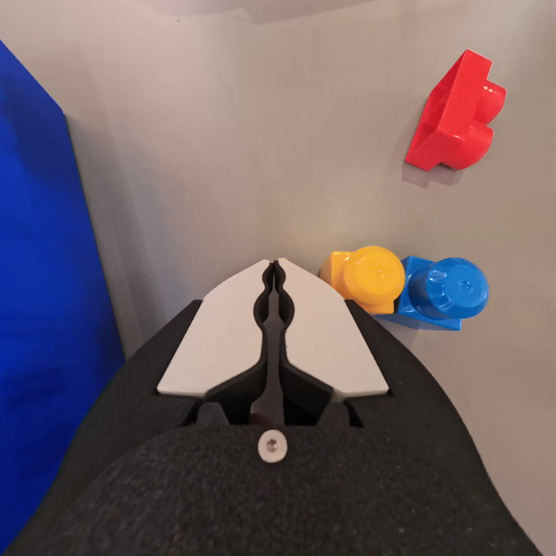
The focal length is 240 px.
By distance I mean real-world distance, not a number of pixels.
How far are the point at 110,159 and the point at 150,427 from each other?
0.20 meters

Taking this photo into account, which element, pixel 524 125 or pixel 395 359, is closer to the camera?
pixel 395 359

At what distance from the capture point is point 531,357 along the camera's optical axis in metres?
0.15

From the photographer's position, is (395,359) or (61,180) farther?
(61,180)

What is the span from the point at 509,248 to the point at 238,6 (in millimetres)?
287

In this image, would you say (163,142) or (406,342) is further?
(163,142)

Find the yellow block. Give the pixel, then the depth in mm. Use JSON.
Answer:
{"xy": [366, 279], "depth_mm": 105}

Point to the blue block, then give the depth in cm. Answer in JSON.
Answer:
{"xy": [439, 292], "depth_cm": 10.4}

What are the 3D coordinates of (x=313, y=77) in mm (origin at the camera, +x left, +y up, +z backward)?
(-27, 159, -191)

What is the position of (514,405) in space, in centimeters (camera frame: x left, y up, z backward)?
(-14.2, -7.7, -14.6)

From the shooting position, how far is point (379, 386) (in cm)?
6.4

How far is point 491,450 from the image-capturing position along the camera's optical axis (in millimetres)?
141

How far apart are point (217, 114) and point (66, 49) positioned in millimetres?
144

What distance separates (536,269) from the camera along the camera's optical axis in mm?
161

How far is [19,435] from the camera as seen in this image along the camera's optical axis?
7.5 cm

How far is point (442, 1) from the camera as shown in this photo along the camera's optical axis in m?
0.20

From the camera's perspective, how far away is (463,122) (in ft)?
0.48

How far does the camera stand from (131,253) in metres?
0.17

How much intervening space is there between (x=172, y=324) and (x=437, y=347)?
0.514 feet
